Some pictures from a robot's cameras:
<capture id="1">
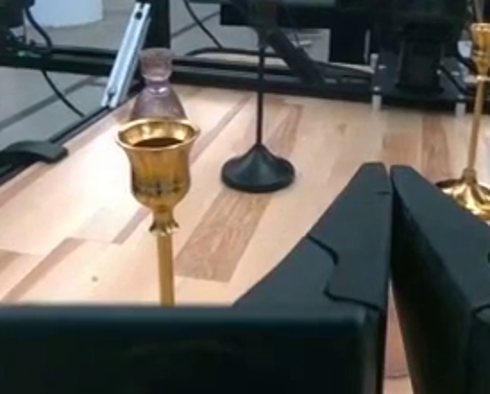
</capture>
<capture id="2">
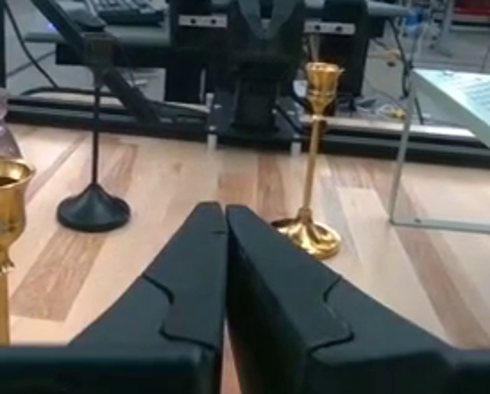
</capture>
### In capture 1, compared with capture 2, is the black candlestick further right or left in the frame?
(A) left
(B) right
B

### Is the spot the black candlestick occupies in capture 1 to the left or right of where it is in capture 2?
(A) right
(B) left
A

